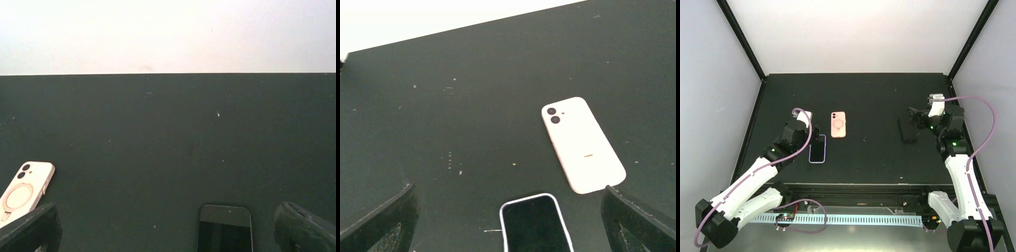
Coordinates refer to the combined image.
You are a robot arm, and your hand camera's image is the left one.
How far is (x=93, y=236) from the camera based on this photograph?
353 mm

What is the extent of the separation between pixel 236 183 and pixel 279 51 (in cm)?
30.7

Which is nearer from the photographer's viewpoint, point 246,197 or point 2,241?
point 2,241

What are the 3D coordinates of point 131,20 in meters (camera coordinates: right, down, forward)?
(-0.081, -0.233, 0.528)

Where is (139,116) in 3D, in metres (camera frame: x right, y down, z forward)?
(-0.061, -0.020, 0.518)

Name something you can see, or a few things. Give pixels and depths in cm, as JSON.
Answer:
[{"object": "phone case", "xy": [19, 197], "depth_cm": 41.5}]

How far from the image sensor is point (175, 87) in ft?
1.862

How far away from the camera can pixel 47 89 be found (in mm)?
664

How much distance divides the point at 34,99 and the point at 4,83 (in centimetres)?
18.2

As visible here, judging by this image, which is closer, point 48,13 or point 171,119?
point 171,119

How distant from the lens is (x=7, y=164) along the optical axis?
489mm

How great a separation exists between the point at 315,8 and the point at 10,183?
0.648 meters

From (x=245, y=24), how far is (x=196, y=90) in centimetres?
16.4

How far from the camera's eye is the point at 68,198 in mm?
407

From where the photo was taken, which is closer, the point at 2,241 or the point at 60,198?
the point at 2,241

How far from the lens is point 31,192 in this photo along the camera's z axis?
0.416 m

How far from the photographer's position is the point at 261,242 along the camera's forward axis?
311mm

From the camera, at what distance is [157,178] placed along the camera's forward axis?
404 mm
